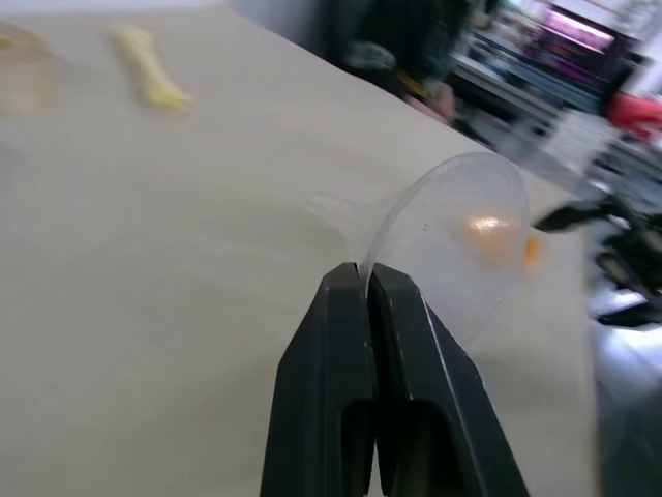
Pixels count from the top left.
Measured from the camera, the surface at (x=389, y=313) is 71 millimeters away.
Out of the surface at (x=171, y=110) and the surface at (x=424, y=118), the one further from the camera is the surface at (x=424, y=118).
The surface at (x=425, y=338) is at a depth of 67 millimeters.
